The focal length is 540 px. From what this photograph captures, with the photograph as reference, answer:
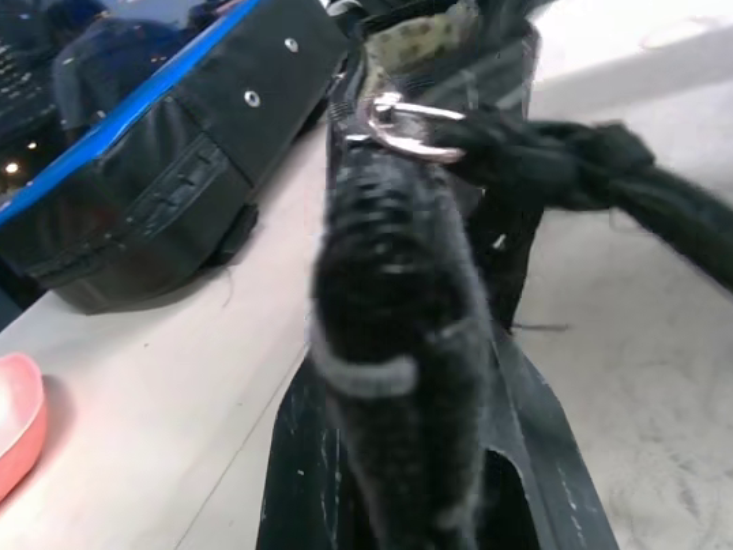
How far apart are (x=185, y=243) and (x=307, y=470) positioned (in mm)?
348

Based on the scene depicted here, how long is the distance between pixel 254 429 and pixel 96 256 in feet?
0.726

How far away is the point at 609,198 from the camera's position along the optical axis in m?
0.068

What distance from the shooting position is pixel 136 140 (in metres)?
0.359

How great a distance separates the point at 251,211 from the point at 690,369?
13.17 inches

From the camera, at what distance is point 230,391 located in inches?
11.45

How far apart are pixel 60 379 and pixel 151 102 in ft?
0.719

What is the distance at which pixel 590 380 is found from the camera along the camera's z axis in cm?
19.0

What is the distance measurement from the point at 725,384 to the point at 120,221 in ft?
1.143

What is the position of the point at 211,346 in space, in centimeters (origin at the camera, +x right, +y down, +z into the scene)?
(-9.8, 4.6, 33.9)

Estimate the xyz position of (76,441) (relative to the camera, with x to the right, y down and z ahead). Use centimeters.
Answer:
(-17.7, 10.3, 32.4)

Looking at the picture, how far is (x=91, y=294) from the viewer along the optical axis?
44.7 cm

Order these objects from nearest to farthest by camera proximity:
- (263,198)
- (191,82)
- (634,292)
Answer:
(634,292) → (191,82) → (263,198)

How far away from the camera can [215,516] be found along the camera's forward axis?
22.5cm

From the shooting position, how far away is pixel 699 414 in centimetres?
16.4

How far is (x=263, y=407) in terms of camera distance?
0.267 metres

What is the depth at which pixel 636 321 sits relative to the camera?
0.199 meters

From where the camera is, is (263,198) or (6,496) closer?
(6,496)

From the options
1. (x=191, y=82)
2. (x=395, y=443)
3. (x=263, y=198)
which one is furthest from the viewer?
(x=263, y=198)

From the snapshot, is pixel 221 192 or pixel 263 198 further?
pixel 263 198

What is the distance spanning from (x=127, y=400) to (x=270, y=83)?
0.291 m

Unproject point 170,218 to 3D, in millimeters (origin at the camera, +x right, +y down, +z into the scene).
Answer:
(-138, -40, 374)

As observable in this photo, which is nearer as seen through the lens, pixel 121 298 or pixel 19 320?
pixel 121 298
